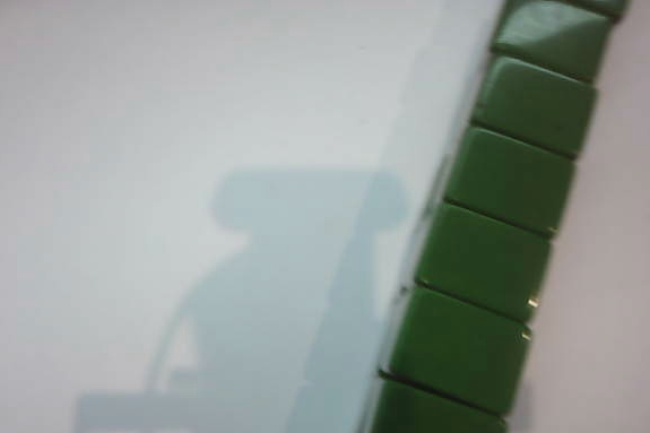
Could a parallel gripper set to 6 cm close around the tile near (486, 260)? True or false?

True

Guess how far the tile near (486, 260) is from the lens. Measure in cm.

18.6 cm

